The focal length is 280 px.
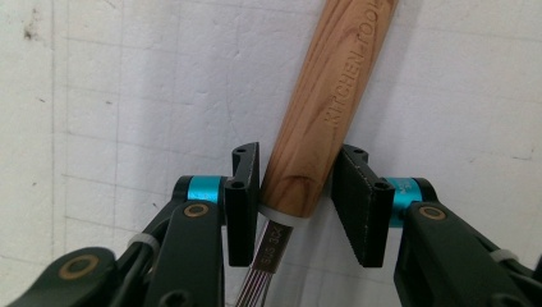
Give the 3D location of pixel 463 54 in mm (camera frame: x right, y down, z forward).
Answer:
(66, -34, 94)

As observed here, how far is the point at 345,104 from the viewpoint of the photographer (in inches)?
3.02

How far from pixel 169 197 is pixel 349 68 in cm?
8.4

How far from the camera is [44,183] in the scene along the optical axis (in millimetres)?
120

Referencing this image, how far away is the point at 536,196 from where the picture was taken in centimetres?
9.7

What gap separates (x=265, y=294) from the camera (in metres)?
0.09

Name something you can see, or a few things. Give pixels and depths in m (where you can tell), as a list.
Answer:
- metal wires (266, 269)
- handle (326, 96): 0.076 m

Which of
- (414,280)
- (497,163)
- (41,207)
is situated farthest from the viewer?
(41,207)

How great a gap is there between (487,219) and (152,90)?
13.5cm

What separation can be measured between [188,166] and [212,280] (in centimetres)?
6.9

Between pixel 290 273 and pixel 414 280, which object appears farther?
pixel 290 273

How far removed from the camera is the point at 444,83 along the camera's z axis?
96 millimetres

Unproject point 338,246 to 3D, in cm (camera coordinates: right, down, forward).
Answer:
(2.7, 3.6, 10.8)

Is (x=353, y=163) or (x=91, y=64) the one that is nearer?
(x=353, y=163)

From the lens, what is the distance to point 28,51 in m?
0.11

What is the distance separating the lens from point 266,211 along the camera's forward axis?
81 mm

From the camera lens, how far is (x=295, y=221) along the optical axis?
80mm

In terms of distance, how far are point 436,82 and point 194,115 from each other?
8.9cm
